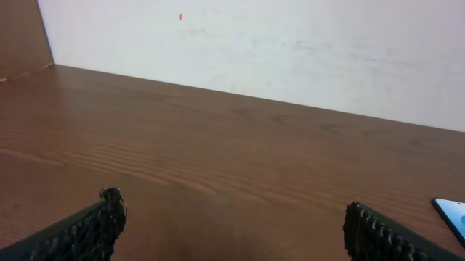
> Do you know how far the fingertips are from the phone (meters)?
0.406
